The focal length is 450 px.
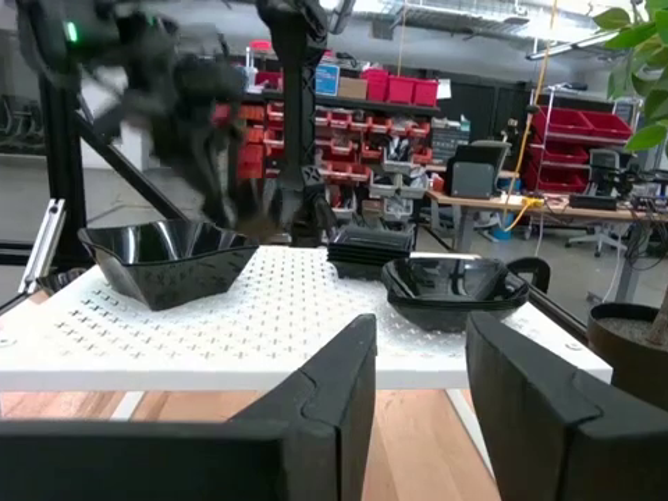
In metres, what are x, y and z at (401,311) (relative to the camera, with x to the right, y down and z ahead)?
(0.038, 0.033, 0.247)

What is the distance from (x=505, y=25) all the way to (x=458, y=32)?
1.459ft

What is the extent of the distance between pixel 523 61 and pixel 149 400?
456.2 centimetres

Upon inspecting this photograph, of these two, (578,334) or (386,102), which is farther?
(386,102)

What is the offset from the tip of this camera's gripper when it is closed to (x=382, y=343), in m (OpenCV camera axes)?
(0.007, 0.031, 0.137)

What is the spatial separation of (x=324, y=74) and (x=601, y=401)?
2119mm

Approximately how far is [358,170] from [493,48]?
2.74 meters

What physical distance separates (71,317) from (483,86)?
4315 mm

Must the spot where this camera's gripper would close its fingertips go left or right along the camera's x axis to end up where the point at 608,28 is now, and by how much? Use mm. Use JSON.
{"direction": "right", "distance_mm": 196}

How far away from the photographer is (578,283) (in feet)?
9.87

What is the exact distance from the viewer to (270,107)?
2.25m

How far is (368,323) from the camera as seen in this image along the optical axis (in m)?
0.10

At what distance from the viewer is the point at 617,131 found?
341.9cm

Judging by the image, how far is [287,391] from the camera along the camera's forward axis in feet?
0.22

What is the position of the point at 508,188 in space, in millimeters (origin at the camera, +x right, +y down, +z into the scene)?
(993, -352, 2492)

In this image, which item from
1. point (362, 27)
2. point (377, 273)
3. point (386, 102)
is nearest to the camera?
point (377, 273)

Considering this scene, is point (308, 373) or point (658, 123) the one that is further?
point (658, 123)

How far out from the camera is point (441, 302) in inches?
9.38

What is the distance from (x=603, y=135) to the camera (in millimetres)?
3371

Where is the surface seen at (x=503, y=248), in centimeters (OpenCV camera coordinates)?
(122.5, -1.5, 317.7)

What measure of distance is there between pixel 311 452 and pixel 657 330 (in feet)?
1.51

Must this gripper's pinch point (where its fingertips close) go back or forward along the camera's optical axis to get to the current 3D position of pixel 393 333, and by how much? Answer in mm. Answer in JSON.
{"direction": "forward", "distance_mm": 150}

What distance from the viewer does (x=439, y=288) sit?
0.914ft

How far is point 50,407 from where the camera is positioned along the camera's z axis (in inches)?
15.60

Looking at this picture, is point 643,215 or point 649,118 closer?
point 649,118

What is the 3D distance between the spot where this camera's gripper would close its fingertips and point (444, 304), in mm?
137

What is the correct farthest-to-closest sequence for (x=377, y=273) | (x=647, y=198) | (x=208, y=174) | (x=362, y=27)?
(x=362, y=27) > (x=647, y=198) > (x=208, y=174) > (x=377, y=273)
